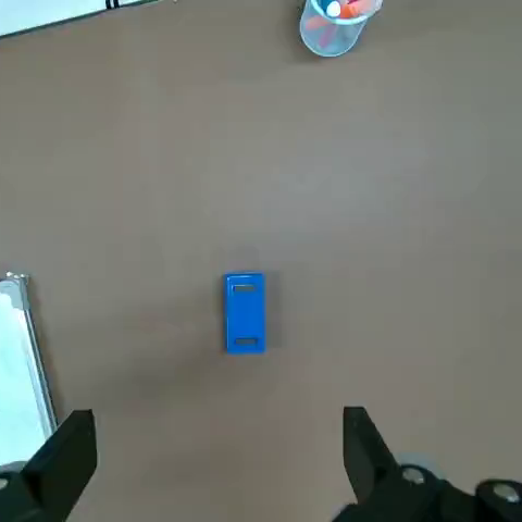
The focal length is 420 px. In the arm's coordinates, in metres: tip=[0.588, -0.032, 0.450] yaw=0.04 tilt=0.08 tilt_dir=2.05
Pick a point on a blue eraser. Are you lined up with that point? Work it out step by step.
Blue eraser: pixel (246, 312)
Spot straight below the gripper: (251, 290)
Offset right in the picture ~ -0.007 m
Offset up in the picture ~ -0.030 m
Picture right, in the arm's axes = (cos(yaw), sin(yaw)) = (cos(0.04), sin(0.04)) = (0.999, 0.040)
Picture up, in the arm's axes = (-sin(yaw), cos(yaw)) = (-0.040, 0.999)
Move = offset right * picture right + offset up * picture up = -0.007 * (0.999, 0.040) + (-0.030) * (-0.040, 0.999) = (-0.006, -0.030) m
Goal = tip + move = (0.588, -0.032) + (-0.006, -0.030) = (0.582, -0.062) m
Length of the move = sqrt((-0.006)**2 + (-0.030)**2) = 0.031 m
Lined up (within 0.02 m)? 0.031 >= 0.02, so no
